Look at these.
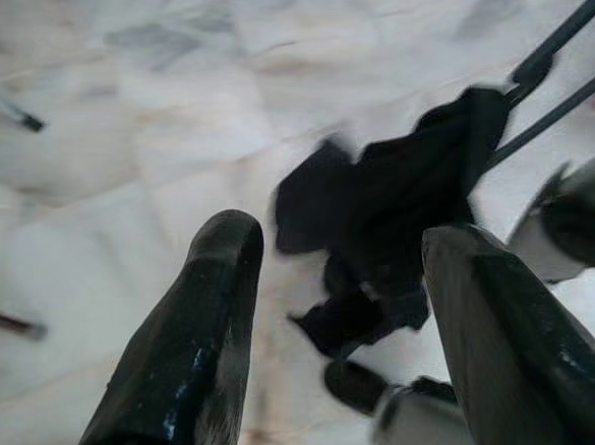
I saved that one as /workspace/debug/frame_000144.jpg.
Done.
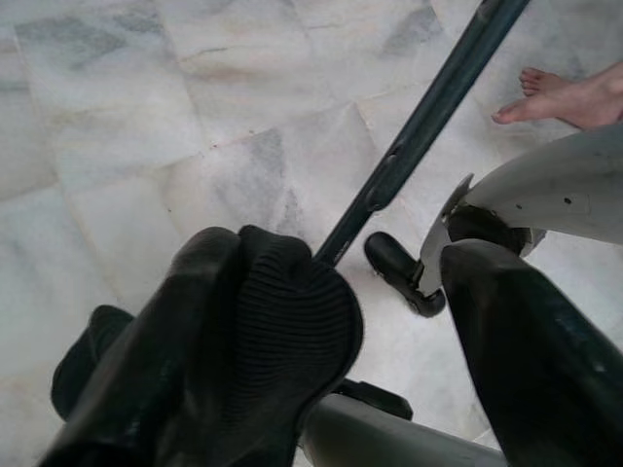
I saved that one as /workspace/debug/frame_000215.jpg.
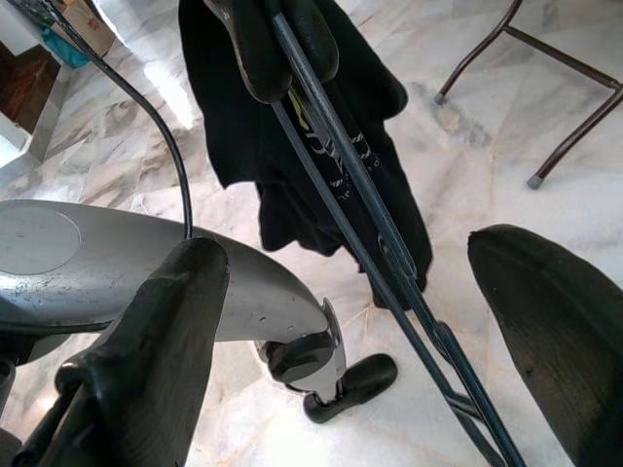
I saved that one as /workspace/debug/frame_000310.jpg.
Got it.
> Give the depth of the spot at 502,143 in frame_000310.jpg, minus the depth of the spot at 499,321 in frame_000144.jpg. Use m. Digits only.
0.888
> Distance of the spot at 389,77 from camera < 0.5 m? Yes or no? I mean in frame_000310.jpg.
yes
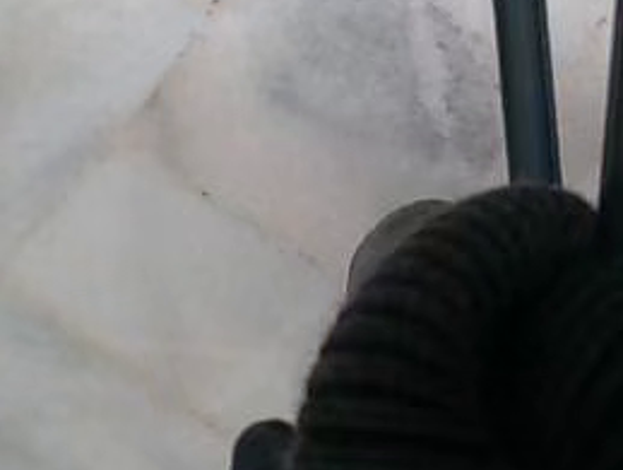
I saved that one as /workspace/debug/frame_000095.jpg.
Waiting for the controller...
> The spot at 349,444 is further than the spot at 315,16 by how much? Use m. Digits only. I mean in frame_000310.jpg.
0.553
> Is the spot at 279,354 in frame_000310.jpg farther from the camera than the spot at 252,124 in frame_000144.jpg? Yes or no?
no
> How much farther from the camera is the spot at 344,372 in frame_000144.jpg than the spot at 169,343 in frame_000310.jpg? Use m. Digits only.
0.595
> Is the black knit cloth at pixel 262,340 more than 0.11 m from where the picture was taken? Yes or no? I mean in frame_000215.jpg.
no
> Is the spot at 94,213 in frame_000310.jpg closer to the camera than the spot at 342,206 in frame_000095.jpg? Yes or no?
yes
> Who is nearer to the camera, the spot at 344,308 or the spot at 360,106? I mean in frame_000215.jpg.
spot at 344,308
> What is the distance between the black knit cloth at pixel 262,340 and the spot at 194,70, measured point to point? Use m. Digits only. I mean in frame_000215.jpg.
0.810
